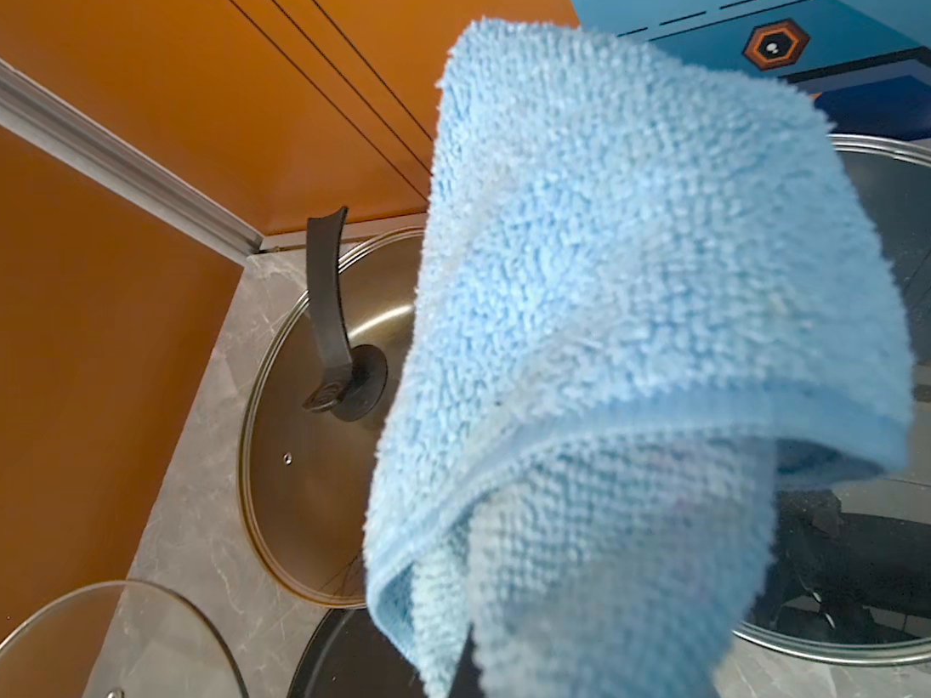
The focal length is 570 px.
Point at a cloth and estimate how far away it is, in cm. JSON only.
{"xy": [661, 362], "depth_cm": 6.7}
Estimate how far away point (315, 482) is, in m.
0.531
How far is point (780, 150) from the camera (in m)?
0.079
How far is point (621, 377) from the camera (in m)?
0.068
